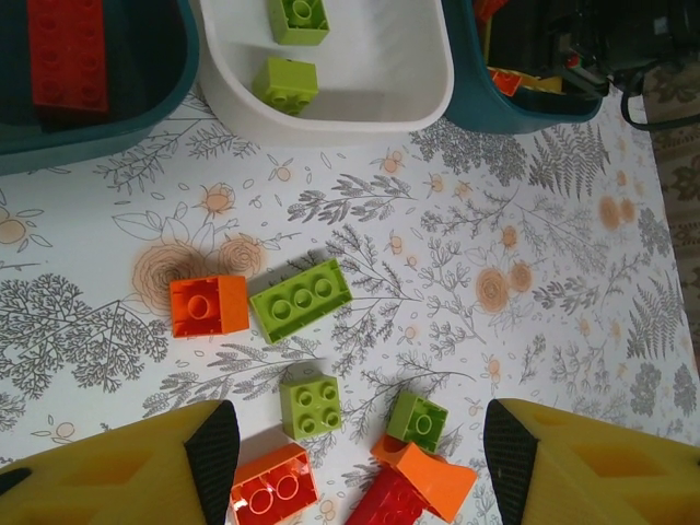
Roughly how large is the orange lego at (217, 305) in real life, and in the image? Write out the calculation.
True size ~ 4.0 cm
Edge pixels: (172, 309), (246, 303)
Size in pixels = sqrt((246 - 172)**2 + (309 - 303)**2) = 74 px
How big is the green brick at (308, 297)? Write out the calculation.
True size ~ 6.2 cm
Edge pixels: (260, 321), (343, 280)
Size in pixels = sqrt((343 - 260)**2 + (321 - 280)**2) = 93 px
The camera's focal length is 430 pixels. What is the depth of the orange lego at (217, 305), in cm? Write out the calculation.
Distance = focal length * true size / size in pixels = 430 * 4.0 / 74 = 23.2 cm
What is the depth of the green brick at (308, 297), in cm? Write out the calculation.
Distance = focal length * true size / size in pixels = 430 * 6.2 / 93 = 28.7 cm
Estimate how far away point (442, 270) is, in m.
0.346
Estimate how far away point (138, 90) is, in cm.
23.6
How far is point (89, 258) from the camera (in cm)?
22.4
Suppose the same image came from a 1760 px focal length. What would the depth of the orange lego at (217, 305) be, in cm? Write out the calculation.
Distance = focal length * true size / size in pixels = 1760 * 4.0 / 74 = 95.1 cm
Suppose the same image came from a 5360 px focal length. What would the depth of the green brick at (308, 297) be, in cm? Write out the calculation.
Distance = focal length * true size / size in pixels = 5360 * 6.2 / 93 = 357.3 cm
